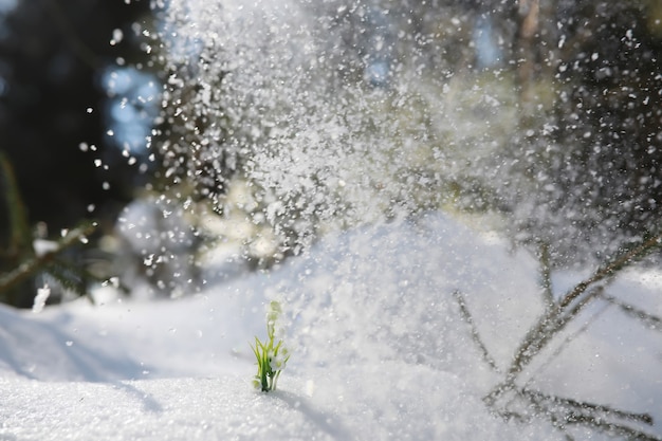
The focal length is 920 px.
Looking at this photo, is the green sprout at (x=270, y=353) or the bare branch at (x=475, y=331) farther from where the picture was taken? Farther: the bare branch
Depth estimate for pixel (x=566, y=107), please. That's 152.0 centimeters.
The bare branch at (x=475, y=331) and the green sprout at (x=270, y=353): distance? Straight line: 32.1 centimeters.
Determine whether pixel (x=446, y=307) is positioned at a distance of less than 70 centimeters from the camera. no
